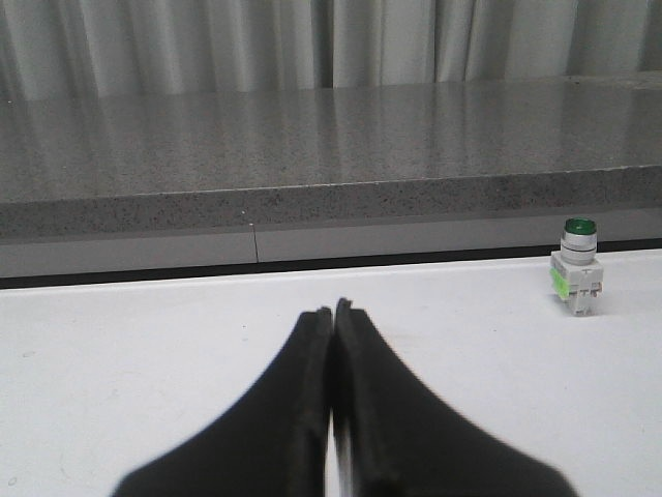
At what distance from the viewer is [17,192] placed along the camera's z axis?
1.723 ft

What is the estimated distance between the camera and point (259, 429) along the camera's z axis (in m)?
0.071

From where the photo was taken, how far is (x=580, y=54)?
3.737 ft

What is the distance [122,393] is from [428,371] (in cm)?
23.1

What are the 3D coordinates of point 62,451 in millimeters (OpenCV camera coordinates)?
(-176, 148, 335)

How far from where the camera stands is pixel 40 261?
532 millimetres

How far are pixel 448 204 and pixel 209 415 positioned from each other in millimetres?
302

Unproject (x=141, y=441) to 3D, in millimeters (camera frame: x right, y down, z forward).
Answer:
(-127, 143, 340)

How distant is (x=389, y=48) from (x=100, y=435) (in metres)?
0.914

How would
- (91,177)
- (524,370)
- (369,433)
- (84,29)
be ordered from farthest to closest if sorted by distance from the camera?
(84,29), (91,177), (524,370), (369,433)

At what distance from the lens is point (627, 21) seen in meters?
1.088

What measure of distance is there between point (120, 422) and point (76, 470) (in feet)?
0.134

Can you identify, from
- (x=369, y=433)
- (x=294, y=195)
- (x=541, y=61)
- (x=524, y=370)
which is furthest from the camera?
(x=541, y=61)

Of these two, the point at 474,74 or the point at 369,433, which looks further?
the point at 474,74

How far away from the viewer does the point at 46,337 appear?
1.487 ft

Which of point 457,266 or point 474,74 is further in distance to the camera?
point 474,74

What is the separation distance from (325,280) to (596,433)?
0.275 meters

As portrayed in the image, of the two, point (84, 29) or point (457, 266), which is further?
point (84, 29)

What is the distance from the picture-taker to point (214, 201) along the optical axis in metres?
0.505

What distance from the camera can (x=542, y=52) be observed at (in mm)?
1109

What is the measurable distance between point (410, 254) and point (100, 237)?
0.324 metres

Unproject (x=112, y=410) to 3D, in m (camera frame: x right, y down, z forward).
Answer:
(-0.158, 0.133, 0.367)

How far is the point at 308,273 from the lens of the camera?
0.537 meters
